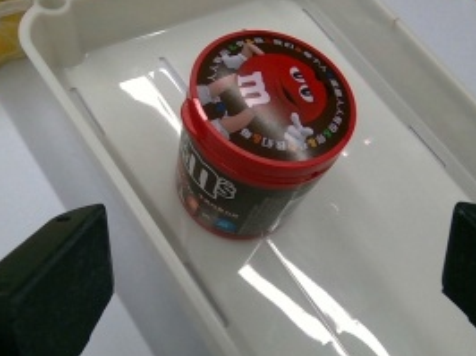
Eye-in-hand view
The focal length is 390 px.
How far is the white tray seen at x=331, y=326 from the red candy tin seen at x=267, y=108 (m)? 0.114 m
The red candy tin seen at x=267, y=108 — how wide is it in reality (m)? 0.056 m
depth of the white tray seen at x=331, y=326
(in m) 0.190 m
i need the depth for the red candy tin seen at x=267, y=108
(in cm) 13.7 cm
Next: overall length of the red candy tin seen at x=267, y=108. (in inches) 3.6 in
